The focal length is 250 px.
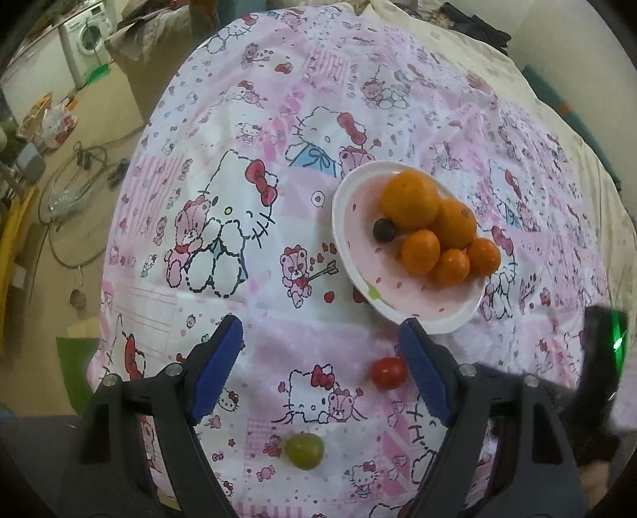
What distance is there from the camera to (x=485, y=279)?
0.238m

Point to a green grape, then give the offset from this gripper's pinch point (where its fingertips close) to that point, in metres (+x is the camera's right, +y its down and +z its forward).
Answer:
(305, 450), offset (-0.011, 0.107, 0.007)

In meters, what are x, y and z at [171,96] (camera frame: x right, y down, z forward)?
(-0.194, -0.208, 0.226)

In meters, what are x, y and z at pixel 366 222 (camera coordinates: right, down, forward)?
(0.048, -0.034, 0.251)

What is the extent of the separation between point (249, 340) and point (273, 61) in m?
0.397

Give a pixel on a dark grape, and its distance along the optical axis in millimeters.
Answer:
[384,230], 238 millimeters

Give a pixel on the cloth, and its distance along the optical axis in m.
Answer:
(239, 120), 0.236 m

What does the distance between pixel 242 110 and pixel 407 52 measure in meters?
0.502

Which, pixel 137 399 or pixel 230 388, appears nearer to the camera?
pixel 137 399

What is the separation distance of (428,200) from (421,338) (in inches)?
6.64

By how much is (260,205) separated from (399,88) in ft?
1.146

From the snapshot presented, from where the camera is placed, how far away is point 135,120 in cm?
83.7

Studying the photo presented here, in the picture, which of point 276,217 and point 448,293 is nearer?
point 276,217

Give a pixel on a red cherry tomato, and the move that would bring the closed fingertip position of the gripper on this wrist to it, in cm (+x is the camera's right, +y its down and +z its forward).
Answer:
(389, 373), offset (5.8, 6.2, 5.0)

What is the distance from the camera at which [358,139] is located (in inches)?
11.41

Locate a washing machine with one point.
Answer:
(86, 40)

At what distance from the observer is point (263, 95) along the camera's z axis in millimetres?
272

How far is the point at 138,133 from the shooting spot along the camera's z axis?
31.85 inches

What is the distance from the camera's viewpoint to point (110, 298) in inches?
7.65

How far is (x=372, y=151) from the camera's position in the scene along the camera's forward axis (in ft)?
0.933

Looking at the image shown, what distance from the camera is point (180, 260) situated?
0.182 m

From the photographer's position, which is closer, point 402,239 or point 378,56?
point 402,239
